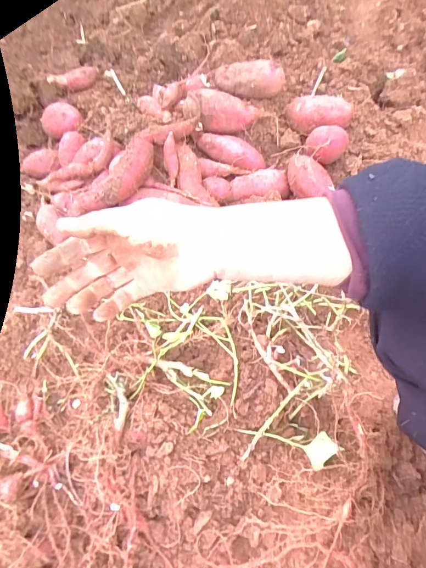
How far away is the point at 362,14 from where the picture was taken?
101.6 centimetres

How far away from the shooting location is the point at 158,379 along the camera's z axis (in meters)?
0.60

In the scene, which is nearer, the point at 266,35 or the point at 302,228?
the point at 302,228

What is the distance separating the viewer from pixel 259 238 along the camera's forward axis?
0.947 ft

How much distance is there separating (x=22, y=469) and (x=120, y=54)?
3.379ft

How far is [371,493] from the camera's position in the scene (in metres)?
0.50

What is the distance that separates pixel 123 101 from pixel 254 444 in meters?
0.83

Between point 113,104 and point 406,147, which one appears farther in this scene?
point 113,104

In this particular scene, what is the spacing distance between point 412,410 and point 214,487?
12.43 inches

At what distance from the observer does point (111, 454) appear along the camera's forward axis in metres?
0.54

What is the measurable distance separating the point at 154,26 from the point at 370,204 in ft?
3.64

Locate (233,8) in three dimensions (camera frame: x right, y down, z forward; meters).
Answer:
(0.051, -0.699, 0.925)

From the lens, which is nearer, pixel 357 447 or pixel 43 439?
pixel 357 447

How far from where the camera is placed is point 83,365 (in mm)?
593

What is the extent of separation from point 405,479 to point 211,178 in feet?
2.07

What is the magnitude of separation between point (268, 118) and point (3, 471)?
80.5 cm

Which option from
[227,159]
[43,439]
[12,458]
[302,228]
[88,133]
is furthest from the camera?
[88,133]

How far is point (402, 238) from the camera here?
0.26 metres

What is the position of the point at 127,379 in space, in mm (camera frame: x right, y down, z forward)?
(-136, 153, 580)

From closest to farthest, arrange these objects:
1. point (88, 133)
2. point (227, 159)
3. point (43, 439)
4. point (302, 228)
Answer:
1. point (302, 228)
2. point (43, 439)
3. point (227, 159)
4. point (88, 133)

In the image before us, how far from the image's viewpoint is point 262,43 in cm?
92.4

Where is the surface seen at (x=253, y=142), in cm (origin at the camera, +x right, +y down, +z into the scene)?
(9.2, -31.7, 81.8)

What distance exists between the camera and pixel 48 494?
0.54 meters
